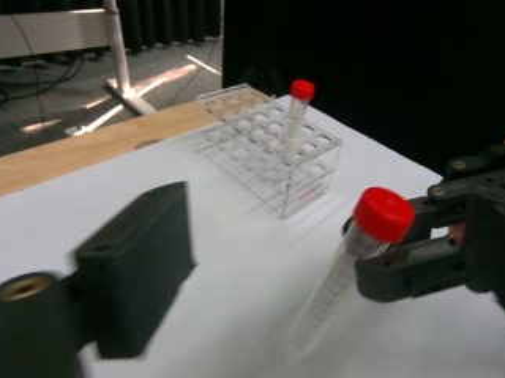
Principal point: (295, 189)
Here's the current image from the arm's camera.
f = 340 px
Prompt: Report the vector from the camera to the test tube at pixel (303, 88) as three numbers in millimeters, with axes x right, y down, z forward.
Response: 8, -95, 322

